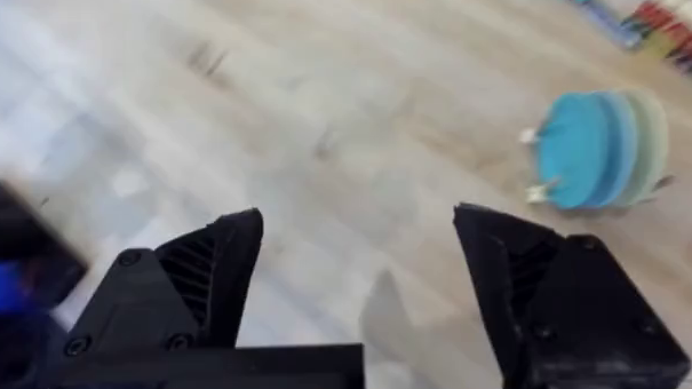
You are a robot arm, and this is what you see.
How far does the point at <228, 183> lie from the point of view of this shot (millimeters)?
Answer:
528 millimeters
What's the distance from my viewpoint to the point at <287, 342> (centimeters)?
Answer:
47.3 centimeters
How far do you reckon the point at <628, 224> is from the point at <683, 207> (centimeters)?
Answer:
5.9 centimeters
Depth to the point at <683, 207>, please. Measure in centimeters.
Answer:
43.3 centimeters
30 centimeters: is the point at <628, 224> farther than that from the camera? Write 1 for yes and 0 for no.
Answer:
1
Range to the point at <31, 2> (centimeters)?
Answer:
65.1 centimeters
